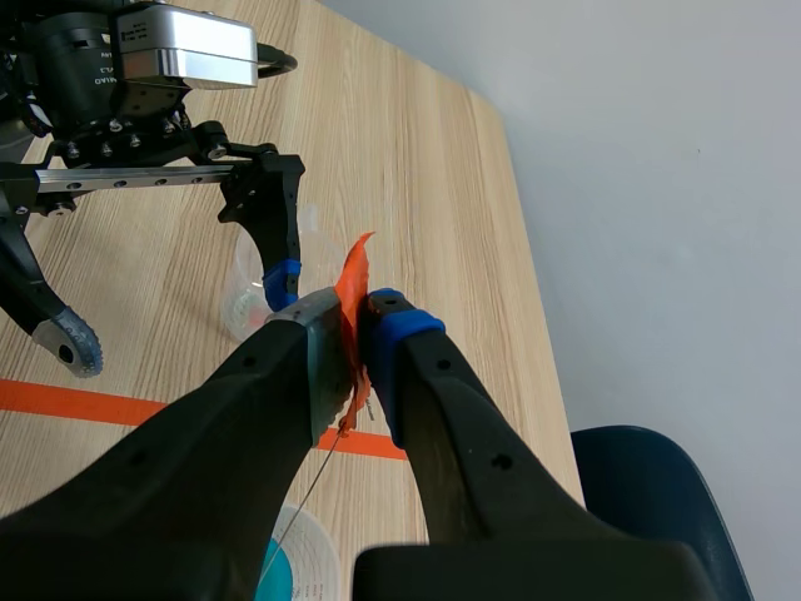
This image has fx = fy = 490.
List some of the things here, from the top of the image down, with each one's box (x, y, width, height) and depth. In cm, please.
clear plastic cup: [220, 205, 124, 137]; 43.1 cm
orange tape strip: [0, 379, 407, 81]; 32.2 cm
dark blue chair: [572, 426, 181, 175]; 57.3 cm

